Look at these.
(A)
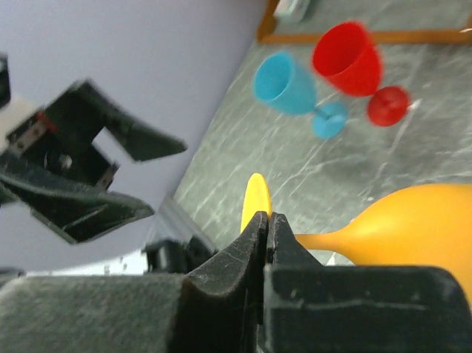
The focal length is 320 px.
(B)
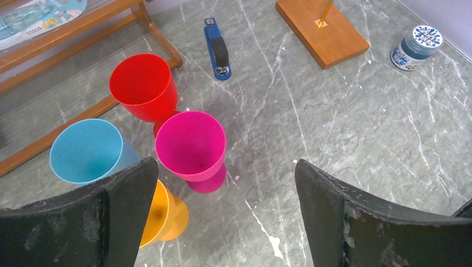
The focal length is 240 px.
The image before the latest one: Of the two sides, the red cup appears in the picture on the right.
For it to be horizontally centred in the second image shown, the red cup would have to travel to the right.
